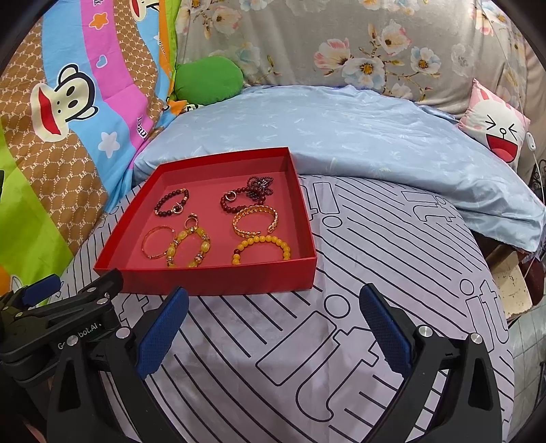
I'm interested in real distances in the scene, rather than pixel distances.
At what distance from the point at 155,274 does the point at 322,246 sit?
18.1cm

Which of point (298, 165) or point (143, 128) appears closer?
point (298, 165)

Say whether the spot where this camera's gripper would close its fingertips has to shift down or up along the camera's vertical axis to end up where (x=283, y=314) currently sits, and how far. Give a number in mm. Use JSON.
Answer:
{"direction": "down", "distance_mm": 42}

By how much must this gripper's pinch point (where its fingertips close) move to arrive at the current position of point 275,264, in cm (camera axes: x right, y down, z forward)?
(0.0, -0.9, 3.8)

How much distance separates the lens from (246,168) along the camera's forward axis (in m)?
0.36

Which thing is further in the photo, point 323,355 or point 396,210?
point 396,210

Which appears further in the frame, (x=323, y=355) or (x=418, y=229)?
(x=418, y=229)

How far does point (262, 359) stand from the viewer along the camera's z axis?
6.09 inches

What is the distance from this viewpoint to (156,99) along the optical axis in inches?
19.93

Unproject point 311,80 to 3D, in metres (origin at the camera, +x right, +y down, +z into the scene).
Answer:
(0.189, -0.749, 0.864)

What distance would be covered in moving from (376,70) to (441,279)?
1042 mm

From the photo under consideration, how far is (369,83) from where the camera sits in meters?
0.80

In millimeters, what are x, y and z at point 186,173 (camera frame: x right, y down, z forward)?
(-162, -103, 357)

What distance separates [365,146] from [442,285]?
300mm

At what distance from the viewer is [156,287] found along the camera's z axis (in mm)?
189

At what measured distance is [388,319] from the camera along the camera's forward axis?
73 mm

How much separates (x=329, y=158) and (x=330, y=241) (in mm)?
167

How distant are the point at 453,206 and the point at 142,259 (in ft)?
1.72

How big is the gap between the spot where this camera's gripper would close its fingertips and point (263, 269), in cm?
4.2

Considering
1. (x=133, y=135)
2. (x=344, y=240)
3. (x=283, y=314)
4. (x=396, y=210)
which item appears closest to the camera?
(x=283, y=314)

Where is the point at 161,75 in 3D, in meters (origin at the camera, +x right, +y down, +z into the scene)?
(-0.404, -0.555, 0.530)

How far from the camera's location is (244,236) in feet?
0.85

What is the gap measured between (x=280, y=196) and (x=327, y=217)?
3.19 inches

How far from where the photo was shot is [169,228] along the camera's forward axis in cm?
27.9

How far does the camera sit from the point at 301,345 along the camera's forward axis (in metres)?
0.16

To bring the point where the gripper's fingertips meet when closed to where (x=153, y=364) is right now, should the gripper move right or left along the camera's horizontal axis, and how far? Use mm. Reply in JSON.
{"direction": "left", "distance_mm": 46}

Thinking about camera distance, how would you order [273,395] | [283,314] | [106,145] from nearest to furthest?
[273,395] < [283,314] < [106,145]
